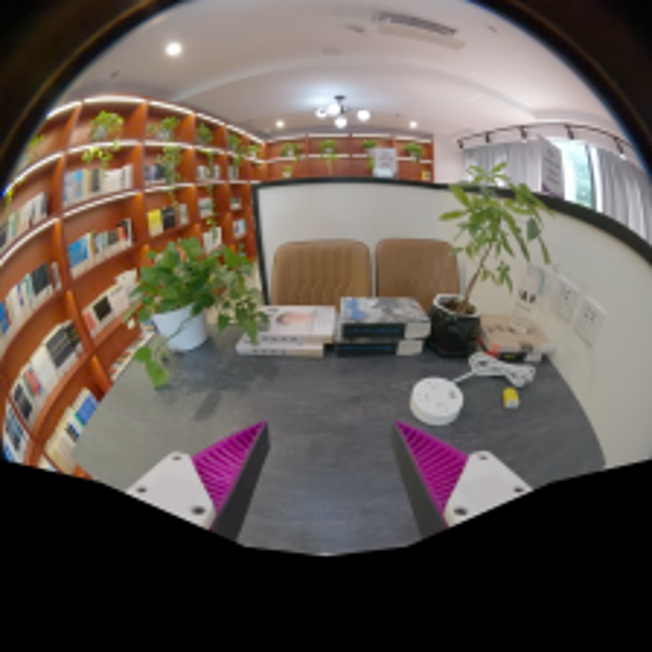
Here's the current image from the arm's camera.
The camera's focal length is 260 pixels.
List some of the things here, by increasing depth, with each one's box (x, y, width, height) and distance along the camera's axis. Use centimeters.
yellow object: [504, 387, 14, 21], 39.9 cm
white round power strip: [410, 378, 53, 47], 41.2 cm
green plant in black pot: [428, 163, 125, 192], 44.5 cm
green plant in white pot: [122, 239, 146, 148], 51.6 cm
book: [480, 314, 73, 47], 52.5 cm
book: [338, 297, 93, 44], 55.8 cm
book: [335, 338, 90, 20], 56.9 cm
book: [236, 335, 87, 23], 59.9 cm
book: [256, 306, 82, 40], 62.4 cm
brown leather chair: [271, 239, 102, 70], 105.7 cm
brown leather chair: [375, 239, 85, 72], 106.7 cm
book: [146, 210, 17, 26], 170.3 cm

